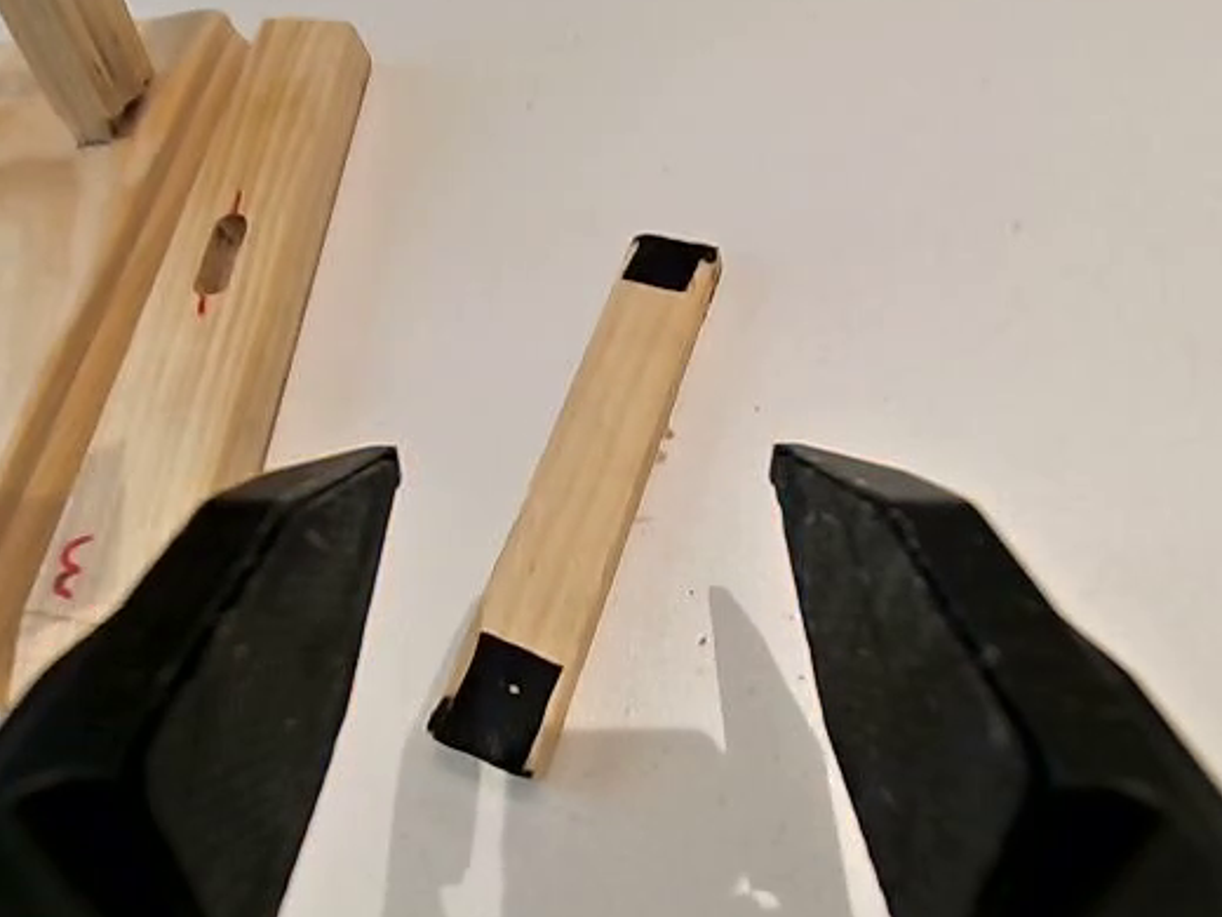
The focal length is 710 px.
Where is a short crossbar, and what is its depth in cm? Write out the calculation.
Pixel: (583, 483)
Opposite edges: (481, 761), (697, 242)
Apparent size = √((697 - 481)² + (761 - 242)²) = 562 px
True size ≈ 13.3 cm
Depth = focal length · true size / apparent size = 710 · 13.3 / 562 = 16.8 cm
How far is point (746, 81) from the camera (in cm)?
23.0
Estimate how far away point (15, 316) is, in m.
0.196
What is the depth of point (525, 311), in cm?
20.1
